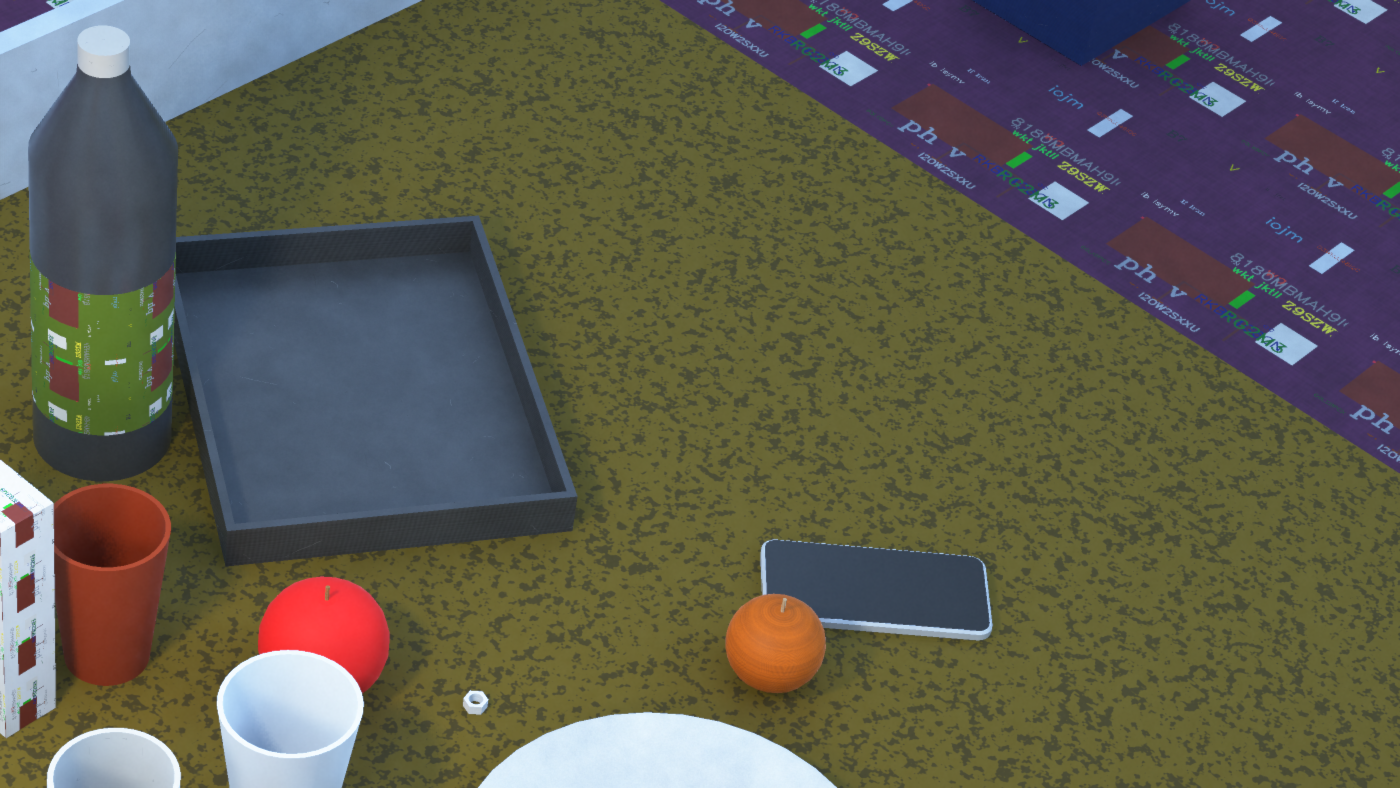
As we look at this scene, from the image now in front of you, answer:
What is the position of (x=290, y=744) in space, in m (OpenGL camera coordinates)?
(-0.236, -0.202, -1.774)

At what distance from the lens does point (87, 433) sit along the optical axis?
1.926 meters

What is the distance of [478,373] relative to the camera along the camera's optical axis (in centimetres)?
207.4

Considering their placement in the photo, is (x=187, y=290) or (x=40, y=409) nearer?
(x=40, y=409)

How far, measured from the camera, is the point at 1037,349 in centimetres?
217.5

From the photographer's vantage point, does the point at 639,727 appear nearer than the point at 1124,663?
Yes

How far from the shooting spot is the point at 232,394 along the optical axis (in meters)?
2.026

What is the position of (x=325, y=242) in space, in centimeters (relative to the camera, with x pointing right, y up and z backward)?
(-25.9, 10.5, -212.7)

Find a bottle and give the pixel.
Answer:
(102,269)

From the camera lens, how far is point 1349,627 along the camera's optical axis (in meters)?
2.004

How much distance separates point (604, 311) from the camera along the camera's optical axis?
7.035 ft

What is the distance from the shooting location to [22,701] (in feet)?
5.832

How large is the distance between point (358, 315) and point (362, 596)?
336mm

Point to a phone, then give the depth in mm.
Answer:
(882, 588), 1962 mm

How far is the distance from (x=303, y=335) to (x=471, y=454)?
0.157 metres

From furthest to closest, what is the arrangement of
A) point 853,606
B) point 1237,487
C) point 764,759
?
point 1237,487
point 853,606
point 764,759

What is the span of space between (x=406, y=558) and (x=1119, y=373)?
54.5 cm

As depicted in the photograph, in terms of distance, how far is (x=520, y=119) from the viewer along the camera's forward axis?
2.298 m

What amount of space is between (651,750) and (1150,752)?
31.6 cm
